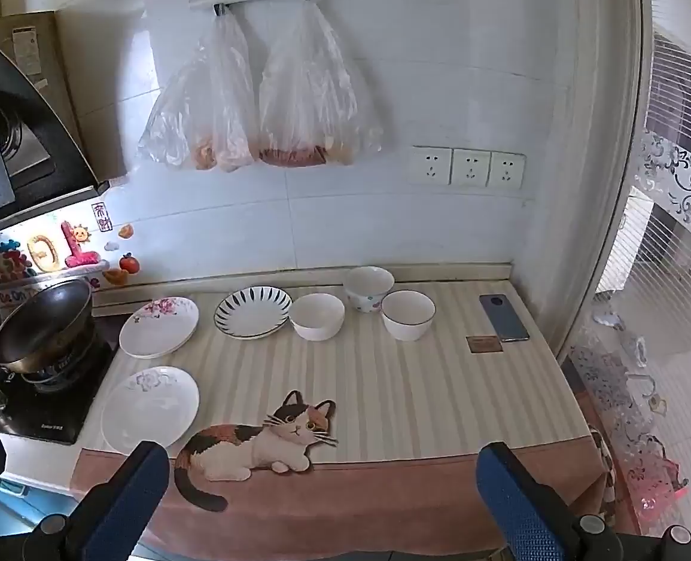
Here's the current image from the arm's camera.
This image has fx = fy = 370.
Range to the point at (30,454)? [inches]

19.4

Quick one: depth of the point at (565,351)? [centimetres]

80.0

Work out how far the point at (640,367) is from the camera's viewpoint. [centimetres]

67.5

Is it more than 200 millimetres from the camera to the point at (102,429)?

yes

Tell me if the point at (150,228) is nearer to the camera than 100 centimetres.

yes

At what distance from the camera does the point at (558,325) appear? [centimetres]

80.7

